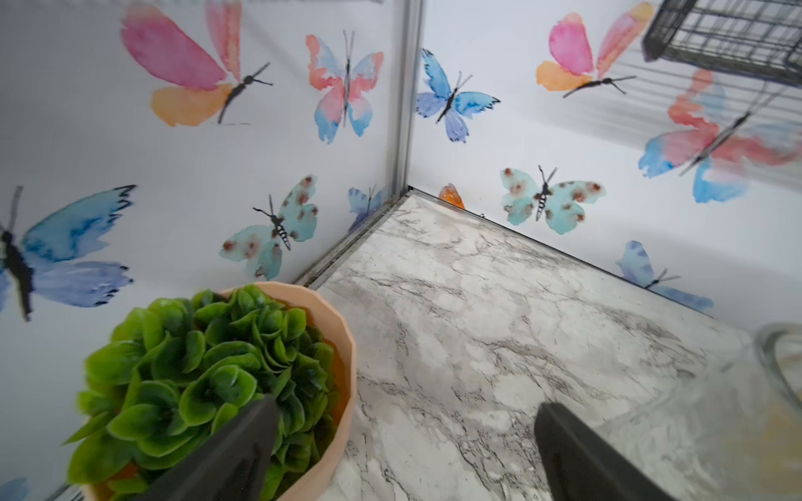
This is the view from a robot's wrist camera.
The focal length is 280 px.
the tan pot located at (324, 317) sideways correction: 6.0 centimeters left.
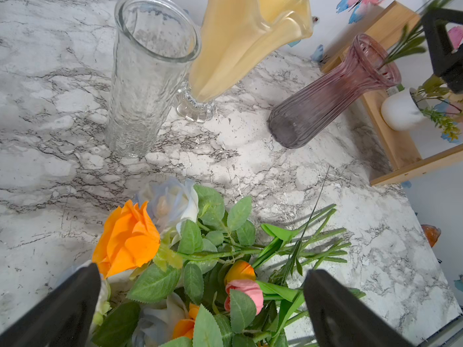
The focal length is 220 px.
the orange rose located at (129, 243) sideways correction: 6.3 centimeters left.
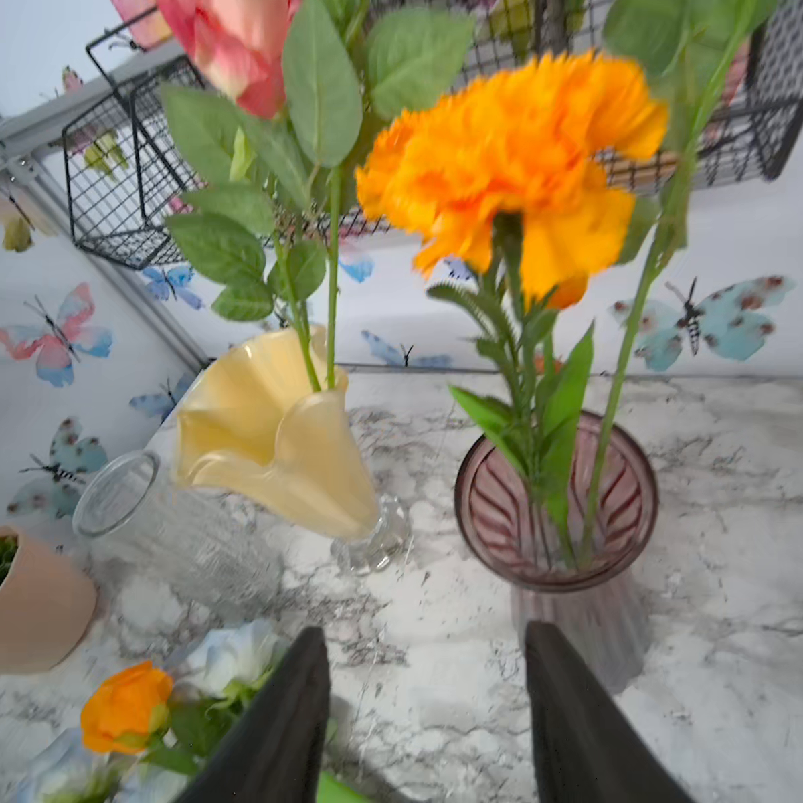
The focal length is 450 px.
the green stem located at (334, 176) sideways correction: 4.2 centimeters left.
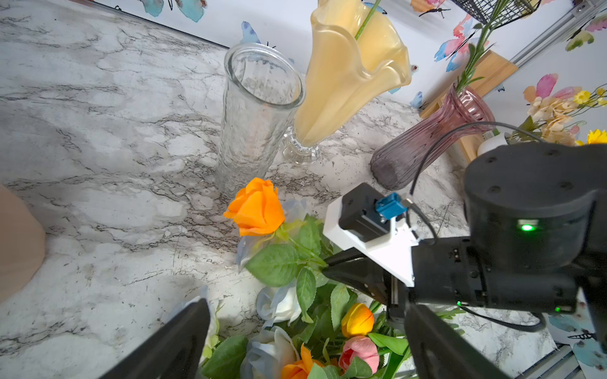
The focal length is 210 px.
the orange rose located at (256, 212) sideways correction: 4.5 centimeters left.
